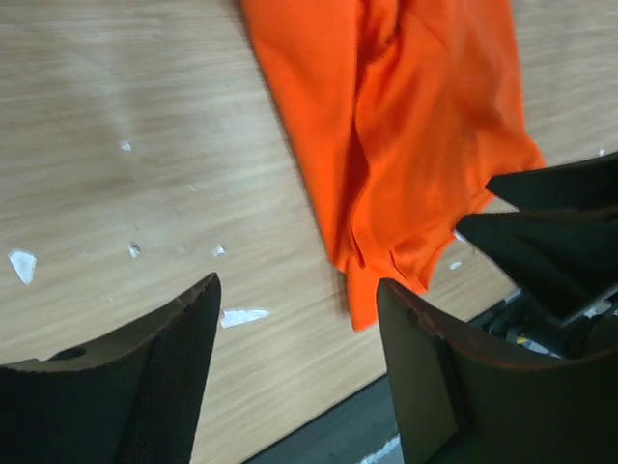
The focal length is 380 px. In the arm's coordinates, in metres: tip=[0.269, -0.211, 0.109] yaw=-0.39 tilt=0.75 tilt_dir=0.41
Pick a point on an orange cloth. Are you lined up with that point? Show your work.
Orange cloth: pixel (398, 92)
Spot straight below the gripper: (220, 220)
Gap right in the picture: about 0.104 m
Gap up in the picture: about 0.070 m
Picture right, in the arm's axes = (cos(yaw), sin(yaw)) = (cos(-0.39), sin(-0.39)) = (0.925, -0.380)
Picture up, in the arm's axes = (-sin(yaw), cos(yaw)) = (0.380, 0.925)
Move = gap right * picture right + gap up * picture up = 0.104 * (0.925, -0.380) + 0.070 * (0.380, 0.925) = (0.123, 0.025) m
Target = tip + move = (0.269, -0.211) + (0.123, 0.025) = (0.392, -0.186) m
Length of the move = sqrt(0.123^2 + 0.025^2) = 0.126 m
Lined up (within 0.02 m)? 0.126 >= 0.02, so no
